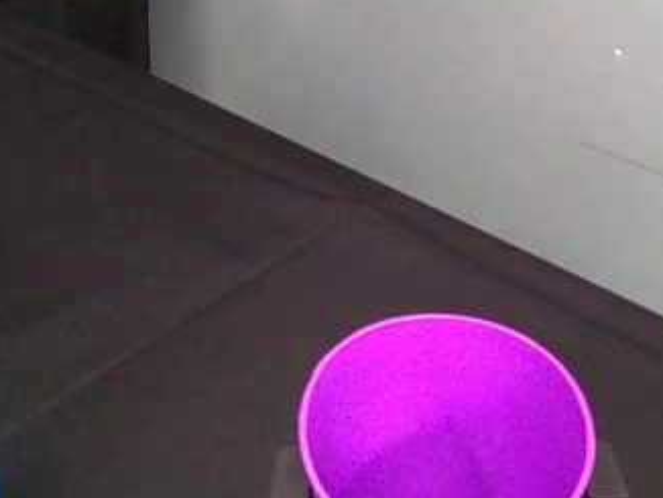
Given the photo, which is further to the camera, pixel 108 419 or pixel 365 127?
pixel 365 127

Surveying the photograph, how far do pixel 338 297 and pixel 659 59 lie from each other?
371 millimetres

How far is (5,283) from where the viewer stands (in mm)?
413

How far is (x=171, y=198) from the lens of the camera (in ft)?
1.599

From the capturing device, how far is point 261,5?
2.932 ft

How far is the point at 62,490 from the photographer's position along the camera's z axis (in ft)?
1.032

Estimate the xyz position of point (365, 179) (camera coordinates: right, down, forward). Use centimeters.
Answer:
(2.2, -4.5, 51.6)

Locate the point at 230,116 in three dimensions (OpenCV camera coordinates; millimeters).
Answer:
(-71, -95, 578)

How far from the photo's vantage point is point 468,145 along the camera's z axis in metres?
0.780

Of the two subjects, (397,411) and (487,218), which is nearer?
(397,411)

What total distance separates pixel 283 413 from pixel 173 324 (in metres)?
0.078

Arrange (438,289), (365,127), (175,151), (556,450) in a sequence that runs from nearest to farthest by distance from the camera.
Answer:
1. (556,450)
2. (438,289)
3. (175,151)
4. (365,127)

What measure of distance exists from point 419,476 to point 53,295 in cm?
26.2

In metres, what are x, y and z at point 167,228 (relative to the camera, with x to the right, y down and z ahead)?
(-0.092, -0.012, 0.461)

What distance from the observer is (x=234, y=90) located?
0.982 meters

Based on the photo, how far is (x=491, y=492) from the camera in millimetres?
196

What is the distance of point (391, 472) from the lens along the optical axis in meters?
0.199

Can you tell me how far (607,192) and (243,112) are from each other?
1.544 ft

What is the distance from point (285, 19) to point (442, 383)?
2.466 ft

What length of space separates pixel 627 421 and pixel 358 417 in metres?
0.220

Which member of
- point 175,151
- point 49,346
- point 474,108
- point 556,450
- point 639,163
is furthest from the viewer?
point 474,108

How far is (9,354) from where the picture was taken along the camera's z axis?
0.372m
